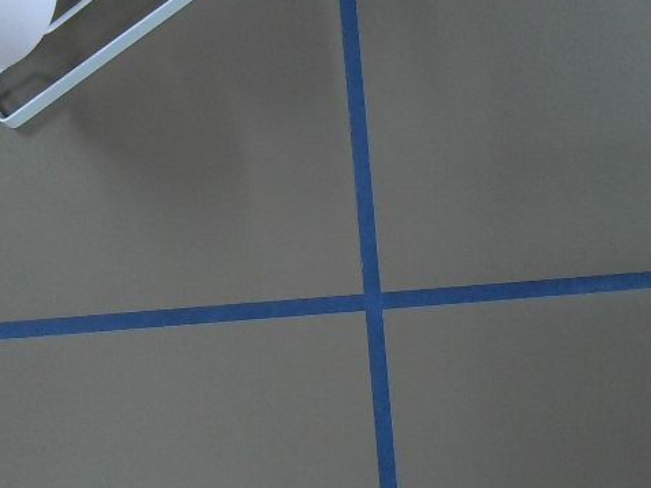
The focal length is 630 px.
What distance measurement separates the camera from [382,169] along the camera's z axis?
376 millimetres

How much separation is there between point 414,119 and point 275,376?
0.172 meters

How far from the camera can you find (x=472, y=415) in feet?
1.193

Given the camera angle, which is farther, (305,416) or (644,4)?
(644,4)

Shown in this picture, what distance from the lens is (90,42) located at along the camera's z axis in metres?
0.378

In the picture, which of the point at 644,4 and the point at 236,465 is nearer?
the point at 236,465

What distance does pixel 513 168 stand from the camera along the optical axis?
377mm

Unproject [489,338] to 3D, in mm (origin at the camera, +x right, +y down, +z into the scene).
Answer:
(95, 55, 368)

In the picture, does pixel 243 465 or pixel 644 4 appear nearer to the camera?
pixel 243 465

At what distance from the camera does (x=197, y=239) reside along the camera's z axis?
1.216 feet

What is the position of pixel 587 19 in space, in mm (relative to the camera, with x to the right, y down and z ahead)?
(155, -132, 386)

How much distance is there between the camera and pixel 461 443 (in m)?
0.362

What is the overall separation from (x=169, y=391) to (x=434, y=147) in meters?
0.210

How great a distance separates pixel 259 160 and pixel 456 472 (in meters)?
0.214

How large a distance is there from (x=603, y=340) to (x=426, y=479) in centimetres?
13.0

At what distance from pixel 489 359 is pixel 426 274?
0.199 ft

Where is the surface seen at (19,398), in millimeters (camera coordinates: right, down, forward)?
(-178, 90, 361)

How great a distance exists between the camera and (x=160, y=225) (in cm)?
37.1

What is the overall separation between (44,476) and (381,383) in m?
0.202

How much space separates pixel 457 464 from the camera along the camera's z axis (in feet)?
1.185

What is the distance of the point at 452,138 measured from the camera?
378mm
